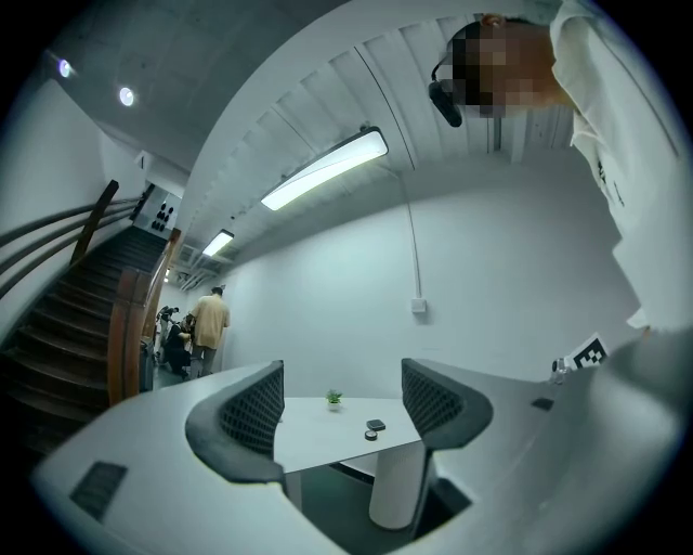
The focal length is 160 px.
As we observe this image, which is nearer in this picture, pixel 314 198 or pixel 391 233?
pixel 391 233

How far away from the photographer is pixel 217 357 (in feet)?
8.217

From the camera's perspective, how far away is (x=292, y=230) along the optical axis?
2084mm

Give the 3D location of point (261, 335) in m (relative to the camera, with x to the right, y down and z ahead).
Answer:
(-1.031, 0.691, 1.829)

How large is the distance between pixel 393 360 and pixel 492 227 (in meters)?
1.118

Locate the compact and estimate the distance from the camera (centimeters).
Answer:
(377, 425), 54.7 centimeters

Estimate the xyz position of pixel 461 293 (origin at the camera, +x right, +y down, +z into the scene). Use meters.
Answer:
(0.717, 0.084, 0.880)

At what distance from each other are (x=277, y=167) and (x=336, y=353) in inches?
71.09

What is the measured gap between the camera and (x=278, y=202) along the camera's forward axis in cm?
137.9

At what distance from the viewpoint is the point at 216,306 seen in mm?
2041

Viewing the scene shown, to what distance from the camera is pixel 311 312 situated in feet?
4.869

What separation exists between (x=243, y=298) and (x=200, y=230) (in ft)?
5.030

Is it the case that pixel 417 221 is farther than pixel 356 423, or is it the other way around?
pixel 417 221

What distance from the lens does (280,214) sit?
6.697 feet

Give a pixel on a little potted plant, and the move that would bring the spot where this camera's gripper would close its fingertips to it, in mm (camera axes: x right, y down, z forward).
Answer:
(334, 400), offset (-65, 562, 608)

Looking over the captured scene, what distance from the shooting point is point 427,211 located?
114.5cm

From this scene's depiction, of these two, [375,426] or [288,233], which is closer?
[375,426]

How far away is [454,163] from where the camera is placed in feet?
3.632

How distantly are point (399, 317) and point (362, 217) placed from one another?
96.8 cm
